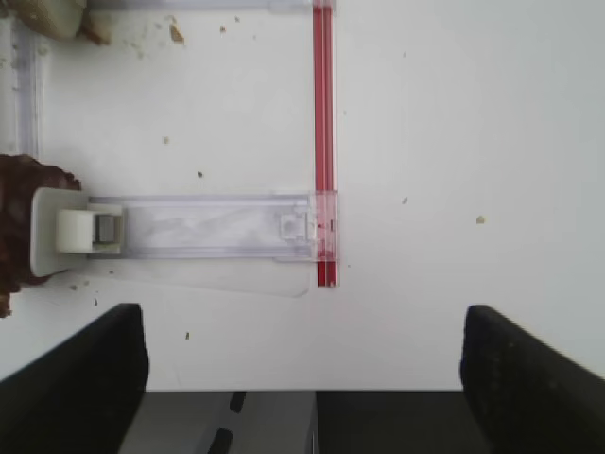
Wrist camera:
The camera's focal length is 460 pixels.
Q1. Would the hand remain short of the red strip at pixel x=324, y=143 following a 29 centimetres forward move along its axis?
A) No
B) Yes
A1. A)

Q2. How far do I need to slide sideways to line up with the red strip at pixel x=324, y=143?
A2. right: 0.012 metres

